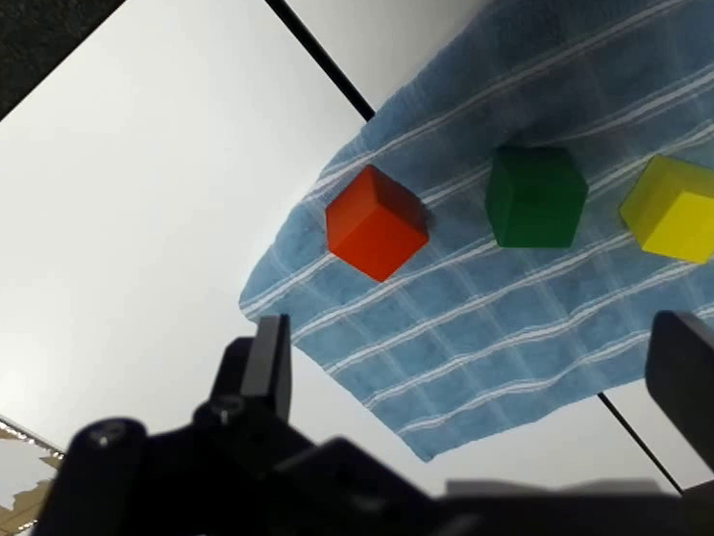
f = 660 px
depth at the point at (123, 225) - 19.4 in
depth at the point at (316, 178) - 18.5 in
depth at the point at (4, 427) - 25.6 in
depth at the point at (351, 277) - 20.5 in
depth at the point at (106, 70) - 16.2 in
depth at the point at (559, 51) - 16.1 in
